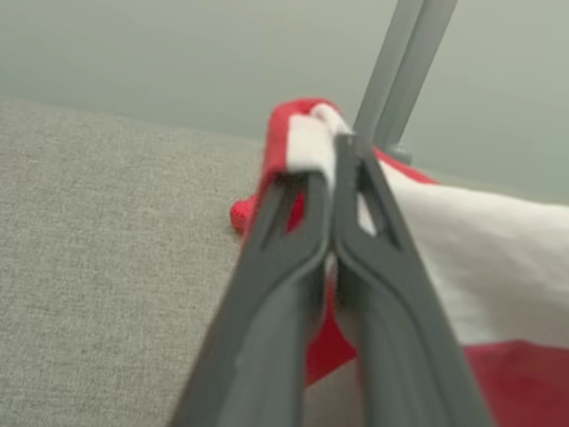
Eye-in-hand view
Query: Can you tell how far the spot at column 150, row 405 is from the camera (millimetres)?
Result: 251
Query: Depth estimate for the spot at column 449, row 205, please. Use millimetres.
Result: 116
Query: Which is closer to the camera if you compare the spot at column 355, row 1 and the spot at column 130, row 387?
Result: spot at column 130, row 387
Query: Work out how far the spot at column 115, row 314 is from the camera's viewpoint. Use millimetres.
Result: 281
